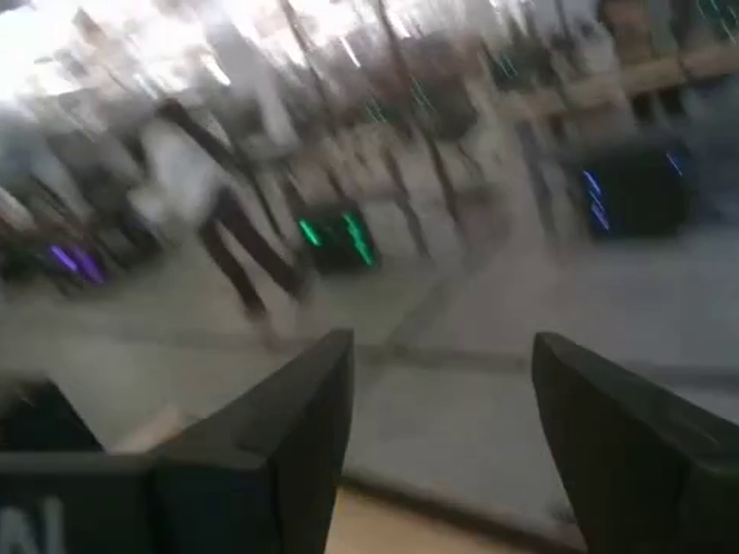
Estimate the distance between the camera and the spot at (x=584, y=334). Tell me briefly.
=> 7.2 ft.
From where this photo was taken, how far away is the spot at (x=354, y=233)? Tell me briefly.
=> The depth is 11.6 ft.
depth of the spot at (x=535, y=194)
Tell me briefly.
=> Approximately 10.1 ft.
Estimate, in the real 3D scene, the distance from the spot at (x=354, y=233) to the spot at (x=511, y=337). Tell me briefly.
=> My estimate is 5.0 ft.
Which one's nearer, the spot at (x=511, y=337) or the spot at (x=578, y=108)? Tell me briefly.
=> Looks like the spot at (x=511, y=337).
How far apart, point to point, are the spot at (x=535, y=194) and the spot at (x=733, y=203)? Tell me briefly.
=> About 3.6 ft apart.
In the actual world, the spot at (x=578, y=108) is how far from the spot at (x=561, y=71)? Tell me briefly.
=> They're about 0.8 ft apart.
